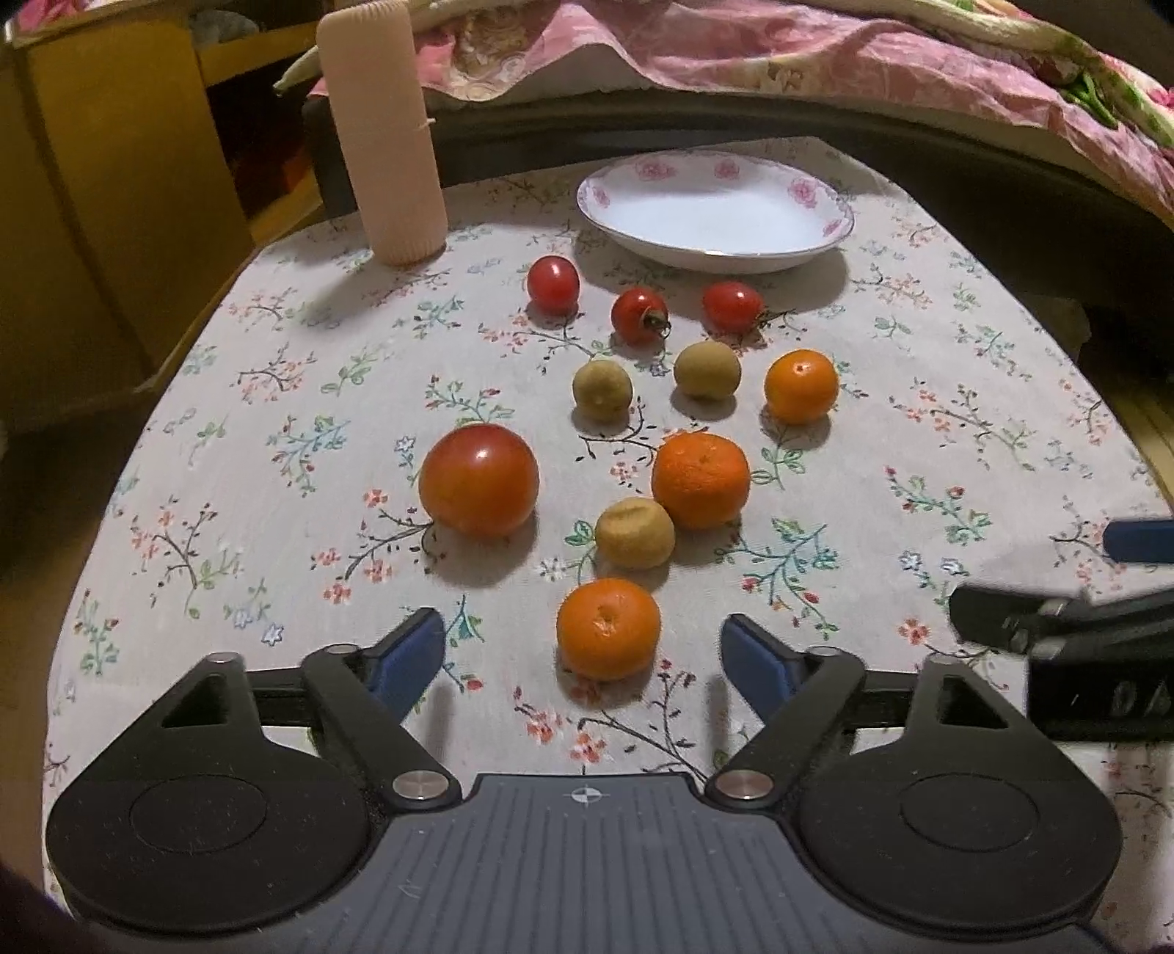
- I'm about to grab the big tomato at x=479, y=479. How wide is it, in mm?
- approximately 41 millimeters
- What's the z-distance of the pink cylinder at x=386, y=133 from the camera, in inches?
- approximately 10.3 inches
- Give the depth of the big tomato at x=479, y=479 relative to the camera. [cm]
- approximately 17.8 centimeters
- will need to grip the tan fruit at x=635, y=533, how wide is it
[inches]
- approximately 1.1 inches
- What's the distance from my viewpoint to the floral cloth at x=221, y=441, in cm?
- approximately 24.4 centimeters
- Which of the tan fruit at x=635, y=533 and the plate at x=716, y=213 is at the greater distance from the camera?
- the plate
